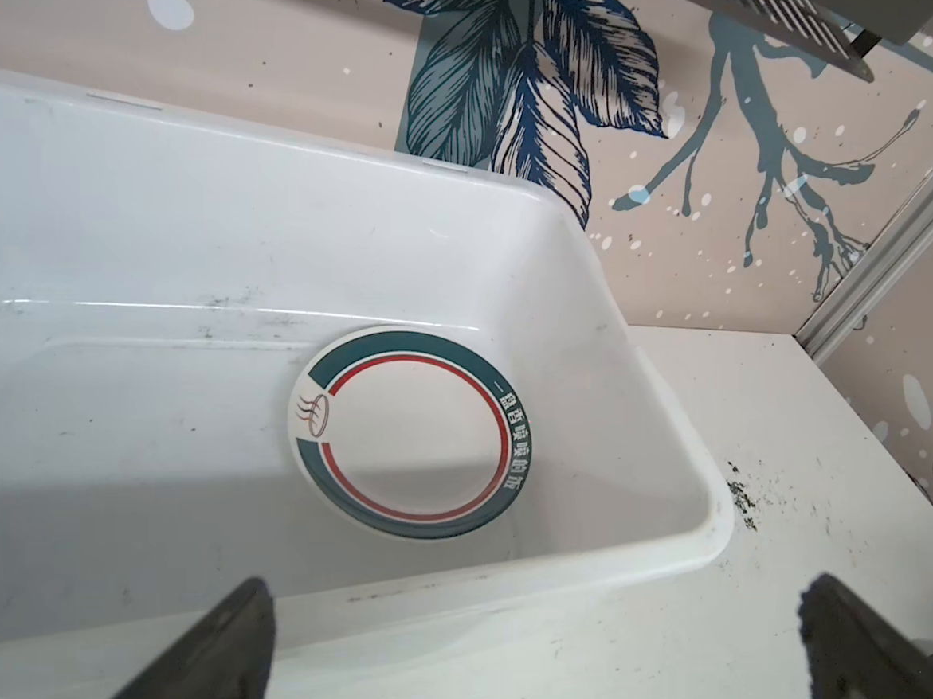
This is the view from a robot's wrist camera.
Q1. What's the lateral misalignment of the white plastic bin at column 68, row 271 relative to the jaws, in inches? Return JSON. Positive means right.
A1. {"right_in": -12}

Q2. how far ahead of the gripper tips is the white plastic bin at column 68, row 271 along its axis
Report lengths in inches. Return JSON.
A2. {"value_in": 11}

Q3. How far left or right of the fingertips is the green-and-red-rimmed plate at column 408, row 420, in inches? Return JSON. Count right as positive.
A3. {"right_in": -4}

